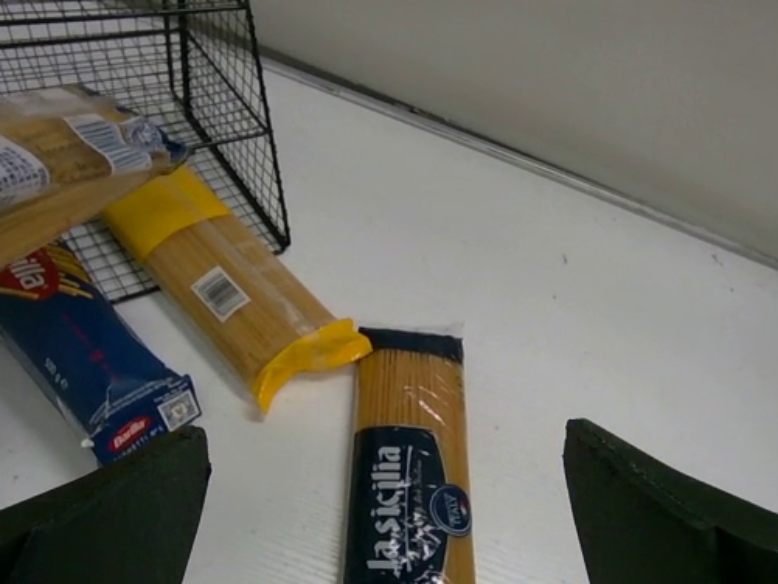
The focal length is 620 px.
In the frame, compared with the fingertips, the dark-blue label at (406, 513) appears lower.
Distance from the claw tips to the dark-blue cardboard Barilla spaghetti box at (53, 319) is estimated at 28.2 cm.
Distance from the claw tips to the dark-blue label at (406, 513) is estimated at 21.2 cm.
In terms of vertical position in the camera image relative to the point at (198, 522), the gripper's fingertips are further up.
